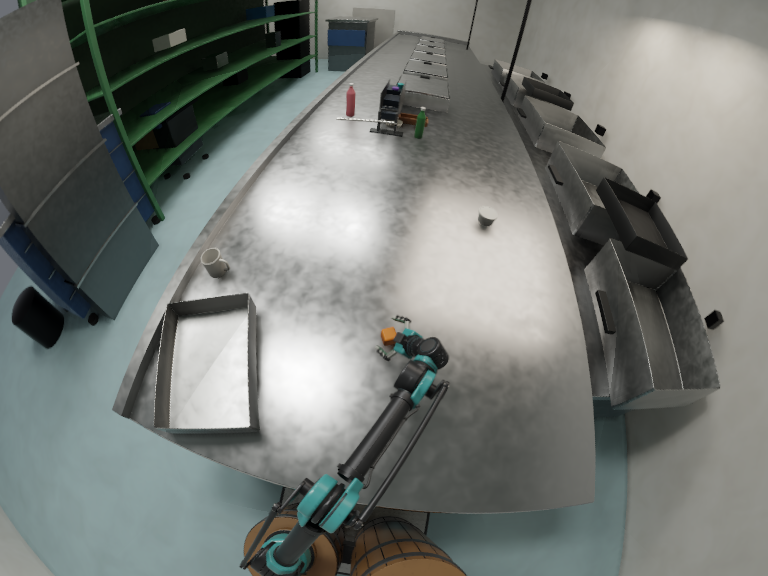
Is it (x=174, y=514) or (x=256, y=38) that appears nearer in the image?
(x=174, y=514)

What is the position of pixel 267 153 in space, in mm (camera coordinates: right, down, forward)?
(-721, -832, 1621)

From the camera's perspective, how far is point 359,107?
2.213 m

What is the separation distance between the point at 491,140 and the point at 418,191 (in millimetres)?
1061

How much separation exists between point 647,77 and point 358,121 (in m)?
2.971

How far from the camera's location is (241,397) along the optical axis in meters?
0.881

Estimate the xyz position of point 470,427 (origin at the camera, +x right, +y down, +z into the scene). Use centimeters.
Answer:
(28.9, 46.6, 89.5)

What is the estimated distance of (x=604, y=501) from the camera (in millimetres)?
1400

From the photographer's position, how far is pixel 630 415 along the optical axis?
173.0 cm

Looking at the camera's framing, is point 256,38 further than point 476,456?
Yes

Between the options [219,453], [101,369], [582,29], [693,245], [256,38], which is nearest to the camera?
[219,453]

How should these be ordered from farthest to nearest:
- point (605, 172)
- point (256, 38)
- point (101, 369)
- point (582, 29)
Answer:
point (256, 38)
point (582, 29)
point (605, 172)
point (101, 369)

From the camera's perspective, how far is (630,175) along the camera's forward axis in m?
2.112

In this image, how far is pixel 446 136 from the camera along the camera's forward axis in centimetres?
200.8

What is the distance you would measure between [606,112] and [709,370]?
304.0 centimetres

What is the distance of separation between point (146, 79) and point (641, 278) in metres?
5.993

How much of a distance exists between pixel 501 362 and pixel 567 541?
1725 mm

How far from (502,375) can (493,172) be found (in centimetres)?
135.9

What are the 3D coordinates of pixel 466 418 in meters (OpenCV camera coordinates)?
(0.278, 0.439, 0.913)

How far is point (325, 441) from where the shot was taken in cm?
83.8

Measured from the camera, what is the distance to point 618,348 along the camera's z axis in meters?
1.154

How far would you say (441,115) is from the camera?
2.254 meters
